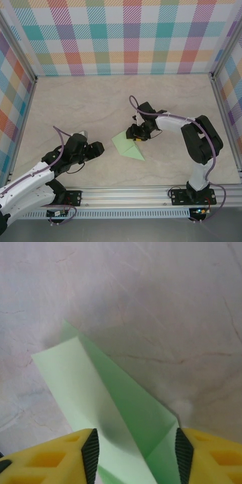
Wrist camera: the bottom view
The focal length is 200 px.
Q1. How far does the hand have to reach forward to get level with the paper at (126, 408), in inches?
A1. about 0.9 in

